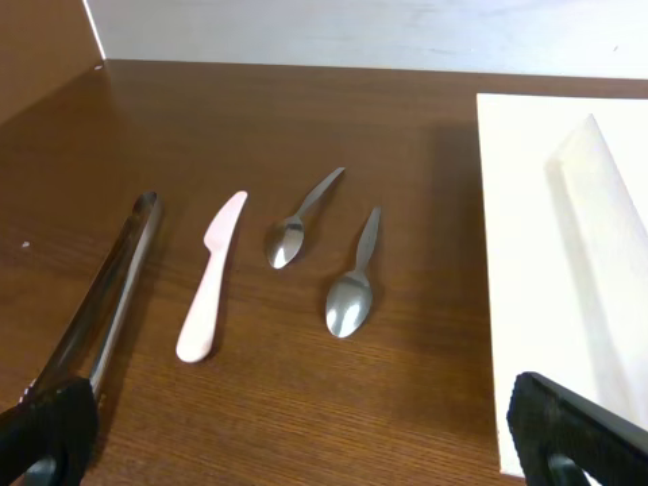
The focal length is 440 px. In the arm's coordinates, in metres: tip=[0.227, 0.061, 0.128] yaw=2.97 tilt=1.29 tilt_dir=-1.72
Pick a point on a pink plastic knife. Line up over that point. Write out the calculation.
Pink plastic knife: pixel (199, 328)
Going straight down, the gripper lands: below the picture
Error right in the picture ~ -0.076 m
Error up in the picture ~ 0.121 m
Picture right, in the arm's axes = (cos(yaw), sin(yaw)) = (cos(2.97), sin(2.97)) = (-0.985, 0.171)
Picture up, in the arm's axes = (-sin(yaw), cos(yaw)) = (-0.171, -0.985)
Move = error right * picture right + error up * picture up = -0.076 * (-0.985, 0.171) + 0.121 * (-0.171, -0.985) = (0.054, -0.132) m
Goal = tip + move = (0.227, 0.061) + (0.054, -0.132) = (0.281, -0.071) m
Distance to move = sqrt(0.054**2 + (-0.132)**2) = 0.143 m
Lined up before moving (within 0.02 m)? 0.143 >= 0.02, so no
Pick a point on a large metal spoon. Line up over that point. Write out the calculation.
Large metal spoon: pixel (285, 236)
Going straight down, the gripper lands: below the picture
Error right in the picture ~ -0.024 m
Error up in the picture ~ 0.197 m
Picture right, in the arm's axes = (cos(yaw), sin(yaw)) = (cos(2.97), sin(2.97)) = (-0.985, 0.171)
Picture up, in the arm's axes = (-sin(yaw), cos(yaw)) = (-0.171, -0.985)
Move = error right * picture right + error up * picture up = -0.024 * (-0.985, 0.171) + 0.197 * (-0.171, -0.985) = (-0.010, -0.198) m
Goal = tip + move = (0.227, 0.061) + (-0.010, -0.198) = (0.217, -0.137) m
Distance to move = sqrt((-0.010)**2 + (-0.198)**2) = 0.198 m
Lined up before moving (within 0.02 m)? 0.198 >= 0.02, so no
